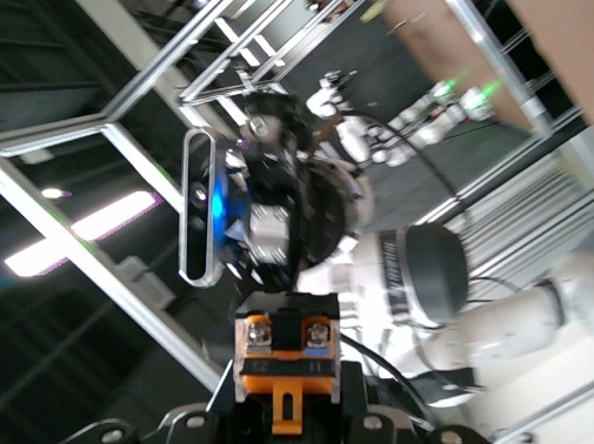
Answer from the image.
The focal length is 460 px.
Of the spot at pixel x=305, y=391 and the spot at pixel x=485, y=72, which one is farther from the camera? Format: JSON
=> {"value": "spot at pixel x=485, y=72"}
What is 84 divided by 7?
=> It's 12.
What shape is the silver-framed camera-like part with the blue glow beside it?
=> It is a long, narrow shape with rounded ends.
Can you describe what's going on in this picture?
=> The tilted view shows a workspace with white and black robot arms and a metal frame. An orange and black part with screws is close to the camera at the bottom. In the background there are more white robotic parts with green lights, and a bright ceiling light shines on the left.
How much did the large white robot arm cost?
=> The photo can't show what the arm cost, so I can't tell.
